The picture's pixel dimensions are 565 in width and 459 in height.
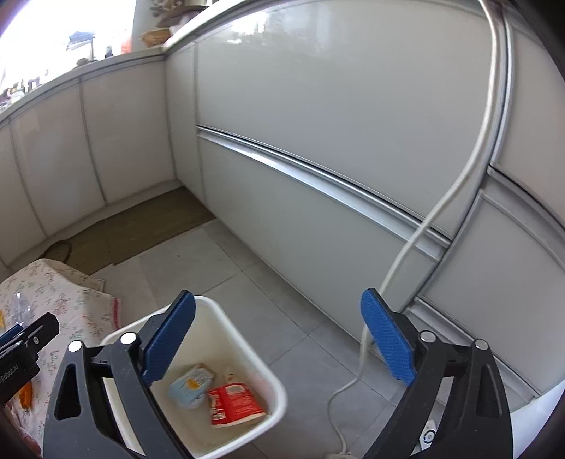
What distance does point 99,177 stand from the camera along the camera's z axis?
2.368 ft

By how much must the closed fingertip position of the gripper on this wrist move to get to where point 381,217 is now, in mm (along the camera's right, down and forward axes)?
(143, -59, 150)

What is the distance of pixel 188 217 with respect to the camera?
2.940 ft

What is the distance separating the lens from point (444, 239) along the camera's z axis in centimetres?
21.3

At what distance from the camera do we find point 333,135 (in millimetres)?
284

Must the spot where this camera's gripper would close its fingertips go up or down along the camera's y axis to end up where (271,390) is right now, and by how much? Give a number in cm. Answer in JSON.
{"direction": "down", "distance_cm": 16.8}

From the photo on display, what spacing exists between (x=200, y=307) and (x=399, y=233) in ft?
1.015

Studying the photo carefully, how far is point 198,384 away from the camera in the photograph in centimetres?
34.8

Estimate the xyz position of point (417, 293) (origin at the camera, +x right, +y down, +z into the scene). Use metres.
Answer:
(0.208, 0.089, 0.269)

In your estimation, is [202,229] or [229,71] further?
[202,229]

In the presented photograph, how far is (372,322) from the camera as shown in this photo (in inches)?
3.64

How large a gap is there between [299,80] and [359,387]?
0.649 metres

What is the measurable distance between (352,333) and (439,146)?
0.413 m

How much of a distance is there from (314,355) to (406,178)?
0.460 meters

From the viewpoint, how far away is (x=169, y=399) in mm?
321

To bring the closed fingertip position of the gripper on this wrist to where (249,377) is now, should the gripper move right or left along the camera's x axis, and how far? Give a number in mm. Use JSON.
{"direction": "left", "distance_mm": 56}

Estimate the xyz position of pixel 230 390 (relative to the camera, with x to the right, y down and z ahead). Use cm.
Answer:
(-9.2, 30.3, 33.3)

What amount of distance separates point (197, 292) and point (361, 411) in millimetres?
561

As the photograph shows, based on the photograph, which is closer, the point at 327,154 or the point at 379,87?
the point at 379,87

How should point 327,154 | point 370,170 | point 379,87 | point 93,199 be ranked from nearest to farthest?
point 379,87 → point 370,170 → point 327,154 → point 93,199

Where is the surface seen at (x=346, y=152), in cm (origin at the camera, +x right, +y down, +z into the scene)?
(9.6, -11.4, 28.2)

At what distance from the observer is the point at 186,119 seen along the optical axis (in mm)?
661

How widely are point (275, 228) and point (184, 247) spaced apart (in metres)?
0.433

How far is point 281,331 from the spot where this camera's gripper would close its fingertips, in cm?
46.5

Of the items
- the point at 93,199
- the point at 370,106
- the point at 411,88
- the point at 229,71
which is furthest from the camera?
the point at 93,199

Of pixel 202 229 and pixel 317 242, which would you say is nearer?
pixel 317 242

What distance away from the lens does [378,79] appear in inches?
7.69
